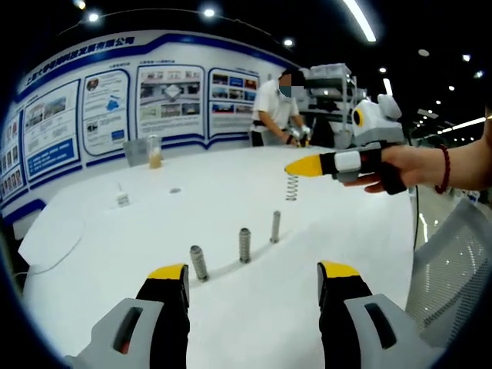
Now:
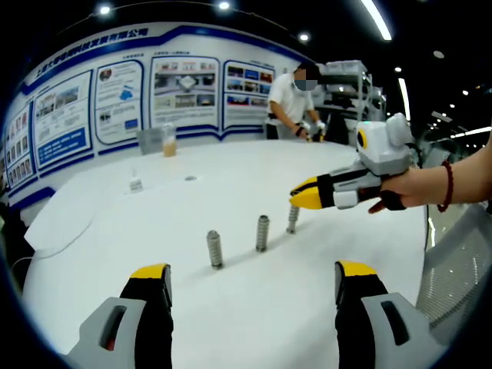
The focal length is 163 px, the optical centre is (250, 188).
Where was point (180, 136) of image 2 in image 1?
[166, 146]
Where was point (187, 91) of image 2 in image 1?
[173, 100]
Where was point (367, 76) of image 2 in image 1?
[351, 78]
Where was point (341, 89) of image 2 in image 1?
[326, 93]
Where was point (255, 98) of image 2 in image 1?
[240, 105]
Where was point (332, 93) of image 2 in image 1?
[317, 97]
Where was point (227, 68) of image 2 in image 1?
[212, 75]
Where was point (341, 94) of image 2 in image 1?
[326, 98]
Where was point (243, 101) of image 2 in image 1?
[228, 108]
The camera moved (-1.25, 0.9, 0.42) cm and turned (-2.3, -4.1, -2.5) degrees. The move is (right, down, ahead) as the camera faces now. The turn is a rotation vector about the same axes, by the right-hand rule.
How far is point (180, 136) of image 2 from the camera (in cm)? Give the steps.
Same point in image 1: (166, 146)
Lens distortion: too large to triangulate
Estimated depth ≈ 195.8 cm
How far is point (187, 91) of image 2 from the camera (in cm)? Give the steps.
Same point in image 1: (173, 100)
Lens distortion: too large to triangulate
Estimated depth ≈ 173.9 cm
